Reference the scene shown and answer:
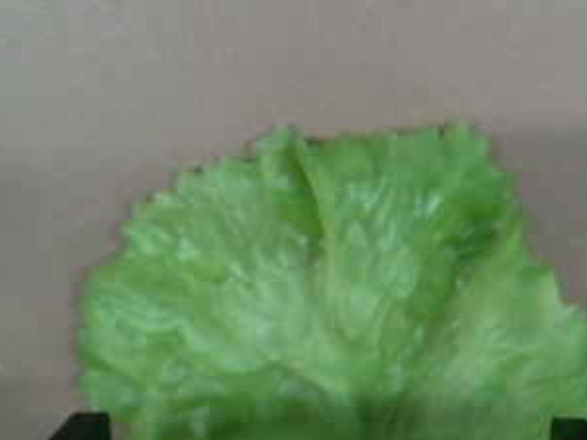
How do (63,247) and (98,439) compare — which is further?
(63,247)

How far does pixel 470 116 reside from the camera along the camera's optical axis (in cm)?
17.4

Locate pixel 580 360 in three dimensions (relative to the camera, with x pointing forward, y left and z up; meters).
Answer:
(0.167, -0.064, -0.032)

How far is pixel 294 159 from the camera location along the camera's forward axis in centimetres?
17.4

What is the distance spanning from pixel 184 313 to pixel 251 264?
0.062 ft

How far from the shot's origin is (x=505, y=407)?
17.1 centimetres

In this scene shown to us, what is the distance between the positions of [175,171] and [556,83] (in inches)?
3.60

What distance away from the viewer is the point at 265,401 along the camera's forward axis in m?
0.18

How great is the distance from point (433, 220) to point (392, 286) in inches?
0.70

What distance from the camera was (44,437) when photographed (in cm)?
19.4

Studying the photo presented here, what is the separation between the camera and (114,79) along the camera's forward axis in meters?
0.17

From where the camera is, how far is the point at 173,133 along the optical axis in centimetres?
17.7

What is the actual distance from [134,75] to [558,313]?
11.0cm

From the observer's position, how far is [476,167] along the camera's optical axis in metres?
0.17

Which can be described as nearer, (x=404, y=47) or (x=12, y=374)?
(x=404, y=47)

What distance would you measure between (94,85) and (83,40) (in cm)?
1.0

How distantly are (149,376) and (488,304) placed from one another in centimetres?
8.0

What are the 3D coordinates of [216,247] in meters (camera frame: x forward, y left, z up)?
(0.177, 0.017, -0.006)

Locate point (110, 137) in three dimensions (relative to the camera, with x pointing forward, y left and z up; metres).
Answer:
(0.178, 0.041, 0.019)

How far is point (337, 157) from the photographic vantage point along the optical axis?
0.17m

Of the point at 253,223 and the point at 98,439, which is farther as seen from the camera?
the point at 253,223
